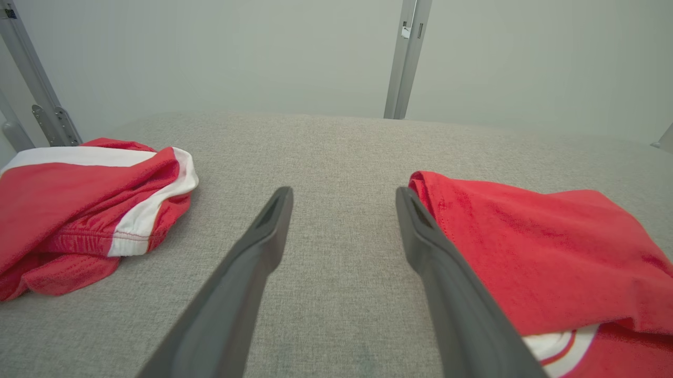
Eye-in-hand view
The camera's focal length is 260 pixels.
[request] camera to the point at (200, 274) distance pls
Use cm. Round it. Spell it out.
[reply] Nineteen centimetres.
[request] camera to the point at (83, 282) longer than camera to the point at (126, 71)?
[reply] No.
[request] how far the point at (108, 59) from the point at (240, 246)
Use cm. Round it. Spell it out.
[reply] Ninety-one centimetres.
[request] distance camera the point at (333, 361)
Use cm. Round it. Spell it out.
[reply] Fifteen centimetres.
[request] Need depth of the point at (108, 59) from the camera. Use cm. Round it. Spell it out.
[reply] Sixty-seven centimetres.
